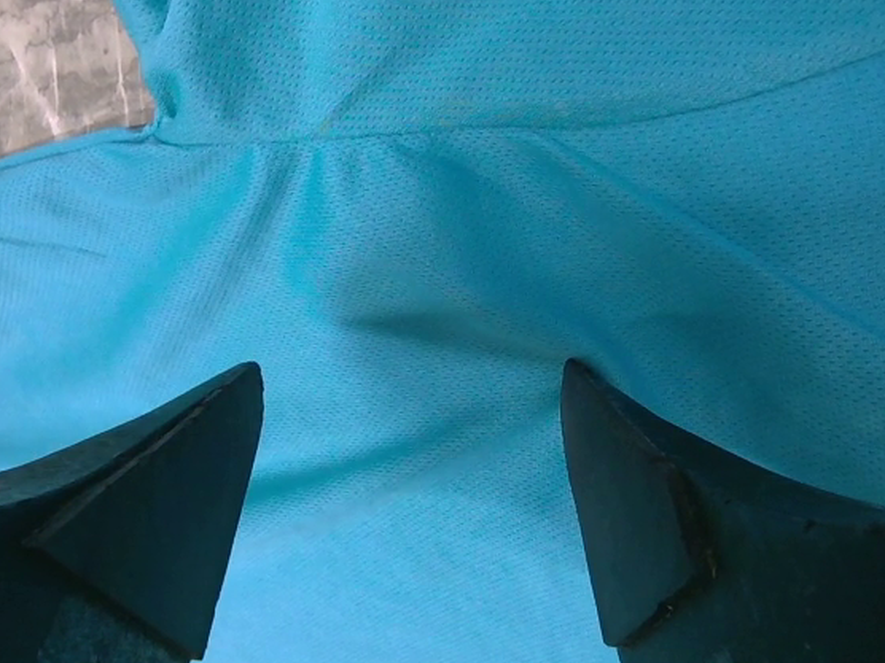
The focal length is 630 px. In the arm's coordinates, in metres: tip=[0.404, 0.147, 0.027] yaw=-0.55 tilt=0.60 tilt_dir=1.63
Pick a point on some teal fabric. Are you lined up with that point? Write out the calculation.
Teal fabric: pixel (448, 161)
Spot straight below the gripper: (432, 353)
Gap right in the image ≈ 0.005 m
Gap up in the image ≈ 0.050 m
Image right, in the arm's axes = (cos(yaw), sin(yaw)) = (cos(-0.55), sin(-0.55)) = (0.853, -0.523)
Image up, in the arm's axes = (-sin(yaw), cos(yaw)) = (0.523, 0.853)
Move = gap right × image right + gap up × image up = 0.005 × (0.853, -0.523) + 0.050 × (0.523, 0.853) = (0.030, 0.040) m
New position = tip + move = (0.404, 0.147) + (0.030, 0.040) = (0.434, 0.187) m
Distance to move = √(0.030² + 0.040²) = 0.050 m
Lined up (within 0.02 m)? 0.050 ≥ 0.02, so no
